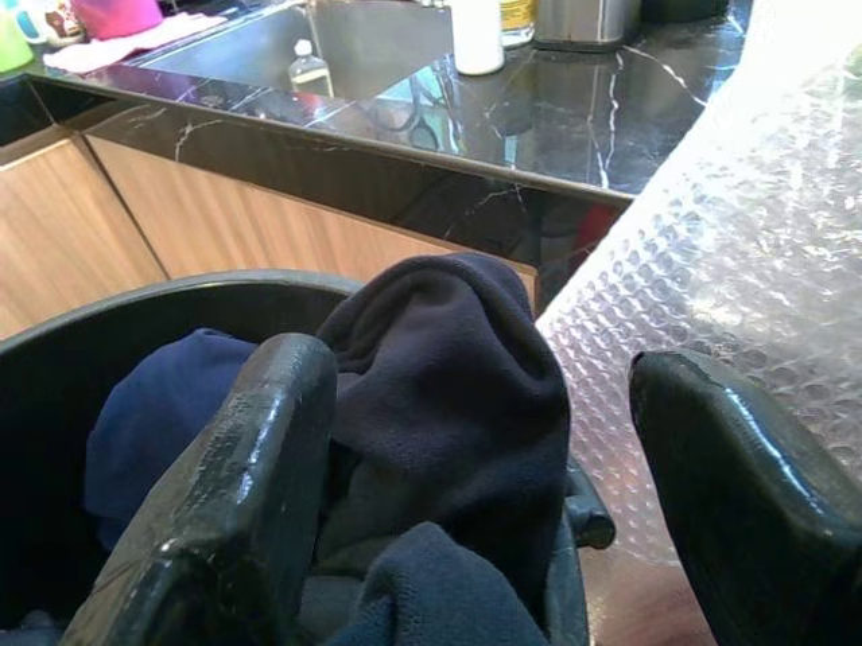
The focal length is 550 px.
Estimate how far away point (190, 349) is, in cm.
24.2
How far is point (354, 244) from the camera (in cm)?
69.9
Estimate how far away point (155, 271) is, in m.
1.025
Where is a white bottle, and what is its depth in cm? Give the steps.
Position in the image: (474, 34)
Edges: (453, 39), (501, 34)
Size in the image = √((501 − 453)² + (39 − 34)²) = 48 px
Actual size ≈ 5.5 cm
Depth = focal length × actual size / size in the image = 550 × 5.5 / 48 = 63.0 cm
